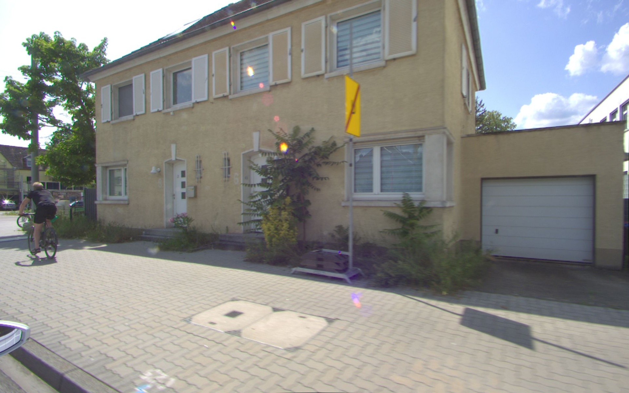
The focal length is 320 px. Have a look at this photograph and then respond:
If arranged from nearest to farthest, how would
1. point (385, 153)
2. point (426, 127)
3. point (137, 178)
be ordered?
1. point (426, 127)
2. point (385, 153)
3. point (137, 178)

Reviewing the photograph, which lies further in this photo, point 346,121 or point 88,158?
point 88,158

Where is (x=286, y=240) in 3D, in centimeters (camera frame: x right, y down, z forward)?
(-61, 78, 696)

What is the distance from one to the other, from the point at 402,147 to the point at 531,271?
3.89 m

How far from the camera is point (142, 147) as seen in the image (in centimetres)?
1139

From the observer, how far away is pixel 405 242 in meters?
6.02

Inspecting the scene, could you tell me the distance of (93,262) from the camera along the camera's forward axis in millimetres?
6960

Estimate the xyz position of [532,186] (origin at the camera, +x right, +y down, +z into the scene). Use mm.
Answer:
(5726, -396, 8464)

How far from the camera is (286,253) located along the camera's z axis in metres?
6.81

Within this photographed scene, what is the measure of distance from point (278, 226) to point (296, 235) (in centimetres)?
49

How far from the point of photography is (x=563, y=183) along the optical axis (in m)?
8.14

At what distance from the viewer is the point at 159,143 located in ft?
35.8

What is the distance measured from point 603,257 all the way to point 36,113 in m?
20.9

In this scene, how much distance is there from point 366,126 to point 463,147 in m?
3.51

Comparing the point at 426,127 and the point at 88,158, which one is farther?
the point at 88,158

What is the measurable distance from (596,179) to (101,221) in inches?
624

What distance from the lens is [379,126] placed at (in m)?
7.05

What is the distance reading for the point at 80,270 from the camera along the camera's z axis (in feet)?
20.2

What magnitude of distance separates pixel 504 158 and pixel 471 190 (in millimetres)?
1125

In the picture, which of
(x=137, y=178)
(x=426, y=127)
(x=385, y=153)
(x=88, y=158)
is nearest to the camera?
(x=426, y=127)

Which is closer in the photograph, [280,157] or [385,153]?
[385,153]

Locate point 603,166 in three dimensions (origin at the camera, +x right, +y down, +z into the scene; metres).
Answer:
(6.76, -0.81, 7.54)

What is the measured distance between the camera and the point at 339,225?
7.57m
